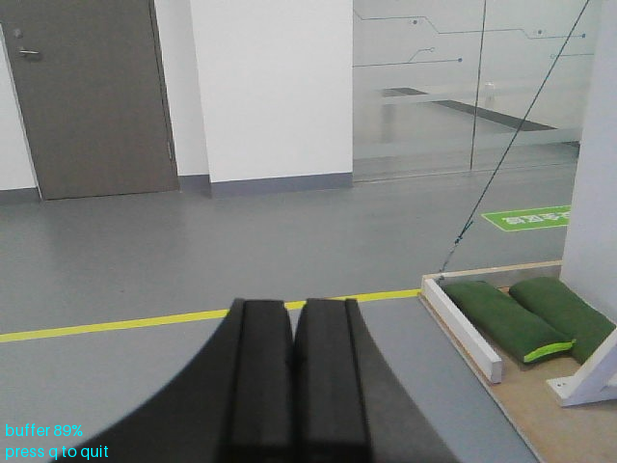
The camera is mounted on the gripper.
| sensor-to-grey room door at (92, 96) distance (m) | 3.1 |
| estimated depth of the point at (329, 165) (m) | 3.2 |
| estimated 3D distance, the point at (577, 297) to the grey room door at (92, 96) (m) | 2.9 |
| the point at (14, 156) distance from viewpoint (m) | 3.1 |
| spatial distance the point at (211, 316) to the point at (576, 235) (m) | 1.4 |
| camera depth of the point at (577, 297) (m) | 1.7 |
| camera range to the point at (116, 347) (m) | 1.6 |
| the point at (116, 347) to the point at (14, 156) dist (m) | 2.1 |
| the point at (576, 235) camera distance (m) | 1.7 |
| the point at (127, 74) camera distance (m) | 3.1 |
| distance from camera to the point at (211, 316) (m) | 1.8 |
